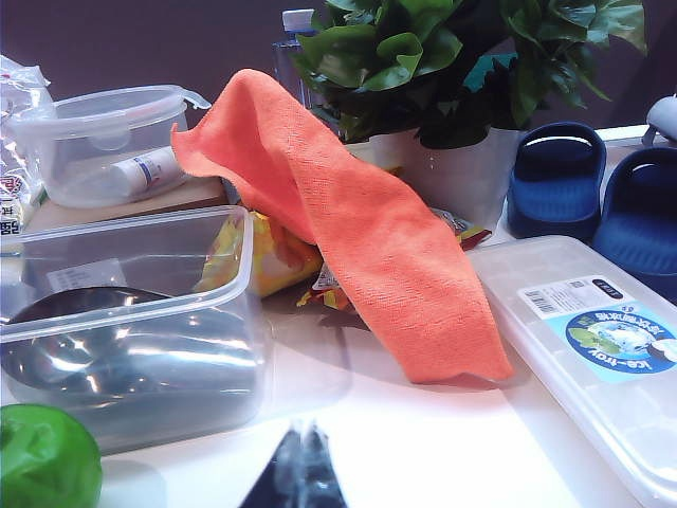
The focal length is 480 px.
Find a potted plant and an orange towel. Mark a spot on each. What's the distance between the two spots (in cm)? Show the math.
Potted plant: pixel (396, 66), depth ≈ 33.8 cm
Orange towel: pixel (398, 261), depth ≈ 32.9 cm
Offset in the image plane ≈ 13.7 cm
Depth offset = 33.8 − 32.9 = 0.9 cm
Straight-line distance = √(offset in the image plane² + depth offset²) = √(13.7² + 0.9²) = 13.7 cm
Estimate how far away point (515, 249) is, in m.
0.415
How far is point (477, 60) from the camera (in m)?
0.380
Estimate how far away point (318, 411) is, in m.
0.318
